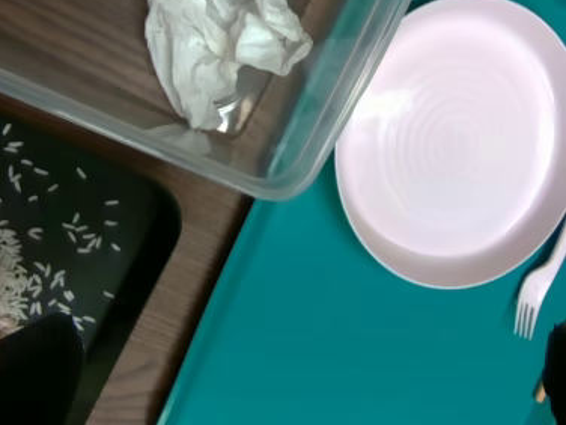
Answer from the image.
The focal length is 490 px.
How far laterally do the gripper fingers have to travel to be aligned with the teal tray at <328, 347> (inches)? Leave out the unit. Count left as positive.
-0.4
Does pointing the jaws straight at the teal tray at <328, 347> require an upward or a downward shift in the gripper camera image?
down
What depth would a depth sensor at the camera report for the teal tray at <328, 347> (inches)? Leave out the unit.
12.8
